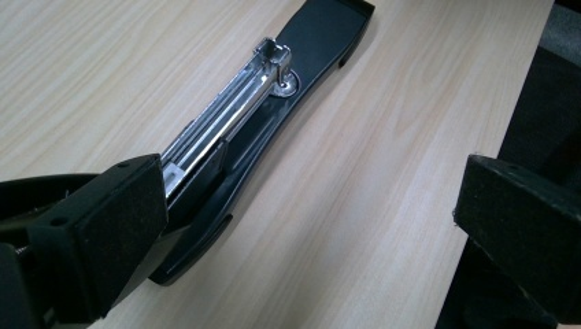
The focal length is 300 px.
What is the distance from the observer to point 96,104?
200 mm

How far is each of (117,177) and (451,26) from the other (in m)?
0.263

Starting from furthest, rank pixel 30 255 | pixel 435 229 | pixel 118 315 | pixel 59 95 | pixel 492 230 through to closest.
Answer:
pixel 59 95 > pixel 435 229 > pixel 118 315 > pixel 492 230 > pixel 30 255

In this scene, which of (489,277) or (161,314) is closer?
(161,314)

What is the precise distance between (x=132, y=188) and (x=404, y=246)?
153mm

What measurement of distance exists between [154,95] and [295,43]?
104 millimetres

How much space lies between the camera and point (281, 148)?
19.4 centimetres

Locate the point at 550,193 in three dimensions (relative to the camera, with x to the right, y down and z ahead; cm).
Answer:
(6.0, 0.7, 6.8)

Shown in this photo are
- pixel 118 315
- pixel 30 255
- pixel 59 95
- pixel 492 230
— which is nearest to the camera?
pixel 30 255

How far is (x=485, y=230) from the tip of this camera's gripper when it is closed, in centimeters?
5.6

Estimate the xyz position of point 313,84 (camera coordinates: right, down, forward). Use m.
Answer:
(0.015, -0.052, 0.194)

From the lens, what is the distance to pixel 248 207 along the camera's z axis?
0.589 feet

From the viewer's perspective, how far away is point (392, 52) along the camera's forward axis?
0.225 m

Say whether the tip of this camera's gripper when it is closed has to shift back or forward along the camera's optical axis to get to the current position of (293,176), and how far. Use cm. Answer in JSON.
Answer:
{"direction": "forward", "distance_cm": 7.6}

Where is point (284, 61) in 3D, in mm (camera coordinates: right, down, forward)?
(-3, -59, 168)

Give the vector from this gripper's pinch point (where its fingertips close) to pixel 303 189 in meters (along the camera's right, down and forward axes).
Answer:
(-0.002, 0.014, 0.073)

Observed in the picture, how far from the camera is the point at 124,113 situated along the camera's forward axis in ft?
0.651

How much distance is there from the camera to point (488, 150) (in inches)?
7.86

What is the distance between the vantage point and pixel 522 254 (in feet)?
0.234

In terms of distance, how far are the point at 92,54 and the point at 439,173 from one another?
0.256m

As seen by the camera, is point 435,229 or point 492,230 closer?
point 492,230

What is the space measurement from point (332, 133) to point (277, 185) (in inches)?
2.02

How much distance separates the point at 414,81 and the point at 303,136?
0.309ft

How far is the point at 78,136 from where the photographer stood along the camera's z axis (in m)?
0.191

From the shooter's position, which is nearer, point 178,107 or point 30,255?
point 30,255

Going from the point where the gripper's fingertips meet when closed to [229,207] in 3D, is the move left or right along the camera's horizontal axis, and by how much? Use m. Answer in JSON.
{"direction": "left", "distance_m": 0.044}

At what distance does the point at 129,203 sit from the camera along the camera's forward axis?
2.91 inches
